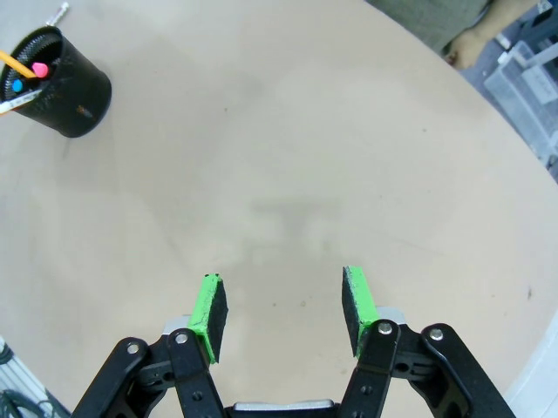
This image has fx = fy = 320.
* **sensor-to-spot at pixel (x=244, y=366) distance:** 27.7 cm.
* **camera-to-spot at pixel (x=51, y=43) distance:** 20.6 cm.
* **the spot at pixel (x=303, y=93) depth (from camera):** 28.6 cm.
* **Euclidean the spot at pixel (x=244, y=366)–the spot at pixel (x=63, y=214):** 24.0 cm.
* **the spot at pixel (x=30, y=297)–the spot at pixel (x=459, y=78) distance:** 54.5 cm.
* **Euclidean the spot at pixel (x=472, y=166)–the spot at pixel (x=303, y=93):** 19.1 cm.
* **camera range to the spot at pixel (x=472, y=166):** 28.9 cm.
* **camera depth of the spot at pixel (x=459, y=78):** 29.1 cm.
